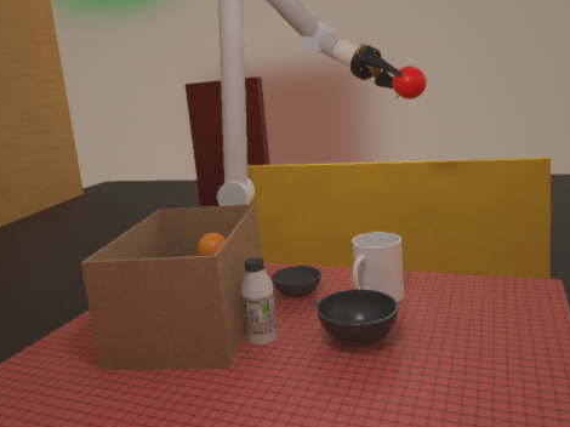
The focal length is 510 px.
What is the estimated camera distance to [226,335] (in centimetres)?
73.1

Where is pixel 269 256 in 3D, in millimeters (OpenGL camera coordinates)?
(-46, -129, -1538)

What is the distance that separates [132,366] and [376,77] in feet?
2.264

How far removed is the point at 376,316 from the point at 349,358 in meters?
0.105

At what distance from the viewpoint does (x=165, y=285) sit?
72.2 cm

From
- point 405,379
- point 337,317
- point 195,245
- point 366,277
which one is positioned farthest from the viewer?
point 195,245

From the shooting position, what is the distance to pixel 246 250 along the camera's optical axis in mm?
888

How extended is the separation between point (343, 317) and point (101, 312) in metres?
0.373

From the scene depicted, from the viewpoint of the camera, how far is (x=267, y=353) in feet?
2.541

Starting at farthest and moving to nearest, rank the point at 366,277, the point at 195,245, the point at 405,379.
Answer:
1. the point at 195,245
2. the point at 366,277
3. the point at 405,379

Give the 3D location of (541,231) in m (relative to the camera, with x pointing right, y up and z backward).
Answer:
(0.620, -0.042, -1.232)

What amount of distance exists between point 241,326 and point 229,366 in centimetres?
9.2

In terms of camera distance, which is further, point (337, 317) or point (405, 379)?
point (337, 317)

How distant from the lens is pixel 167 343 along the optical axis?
2.446 ft

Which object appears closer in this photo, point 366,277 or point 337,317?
point 337,317

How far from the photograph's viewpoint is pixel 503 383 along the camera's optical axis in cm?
65.1

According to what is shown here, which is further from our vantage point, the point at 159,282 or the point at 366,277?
the point at 366,277

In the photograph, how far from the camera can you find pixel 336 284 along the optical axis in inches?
39.48

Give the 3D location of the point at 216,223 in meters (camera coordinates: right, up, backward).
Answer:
(-0.135, -0.020, -1.003)

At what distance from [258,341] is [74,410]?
0.272 m

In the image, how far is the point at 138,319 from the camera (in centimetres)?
74.1

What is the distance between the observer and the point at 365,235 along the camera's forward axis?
950 millimetres

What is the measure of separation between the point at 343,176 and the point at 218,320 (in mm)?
748
